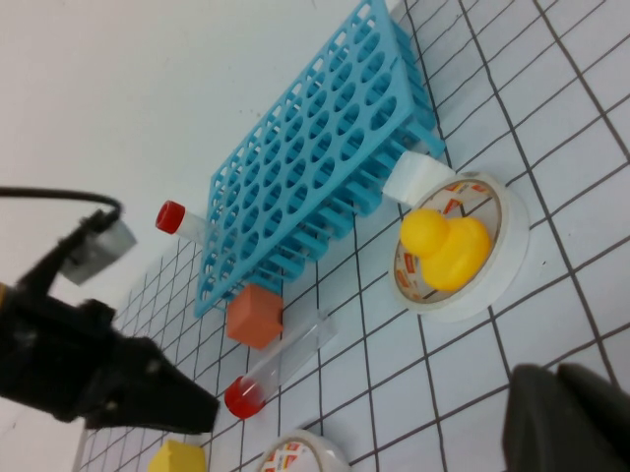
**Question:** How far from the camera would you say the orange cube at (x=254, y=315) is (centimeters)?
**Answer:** 46.4

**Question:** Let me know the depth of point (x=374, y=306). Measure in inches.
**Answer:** 15.7

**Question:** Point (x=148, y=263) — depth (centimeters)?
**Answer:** 87.2

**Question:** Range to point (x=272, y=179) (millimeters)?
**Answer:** 522

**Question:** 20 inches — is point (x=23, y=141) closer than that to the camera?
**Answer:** no

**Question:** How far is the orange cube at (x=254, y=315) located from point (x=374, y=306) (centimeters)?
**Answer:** 11.0

